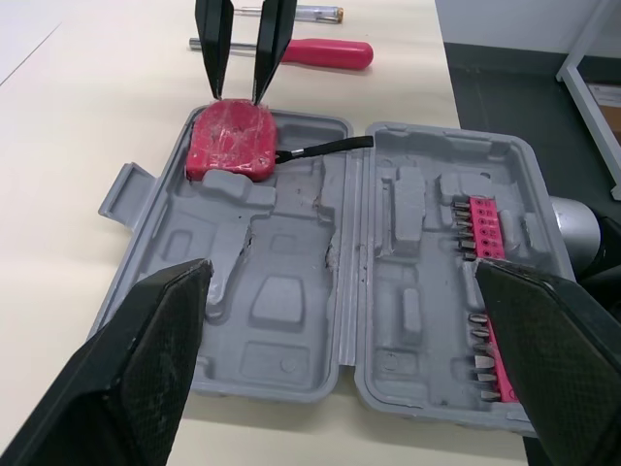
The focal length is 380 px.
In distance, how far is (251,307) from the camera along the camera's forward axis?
20.6 centimetres

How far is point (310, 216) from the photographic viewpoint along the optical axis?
0.243 meters

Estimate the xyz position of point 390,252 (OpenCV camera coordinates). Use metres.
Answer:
(0.046, 0.011, 0.226)

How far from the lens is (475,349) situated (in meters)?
0.192

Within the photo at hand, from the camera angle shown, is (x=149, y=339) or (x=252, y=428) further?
(x=252, y=428)

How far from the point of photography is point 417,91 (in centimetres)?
35.4

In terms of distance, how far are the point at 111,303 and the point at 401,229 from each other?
0.526 ft

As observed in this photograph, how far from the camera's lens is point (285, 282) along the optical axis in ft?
0.705

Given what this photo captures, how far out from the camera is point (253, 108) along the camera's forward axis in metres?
0.267

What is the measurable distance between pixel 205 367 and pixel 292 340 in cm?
4.5

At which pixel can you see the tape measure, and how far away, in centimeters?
(232, 145), 25.3 centimeters

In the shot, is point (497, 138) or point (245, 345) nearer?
point (245, 345)

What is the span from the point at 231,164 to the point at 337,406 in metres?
0.156

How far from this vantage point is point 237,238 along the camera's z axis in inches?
8.64

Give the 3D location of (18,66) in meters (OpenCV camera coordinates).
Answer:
(-0.274, -0.158, 0.354)

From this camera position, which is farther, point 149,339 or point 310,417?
point 310,417

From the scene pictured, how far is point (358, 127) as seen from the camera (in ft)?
1.012

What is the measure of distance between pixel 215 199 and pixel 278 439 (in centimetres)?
14.2
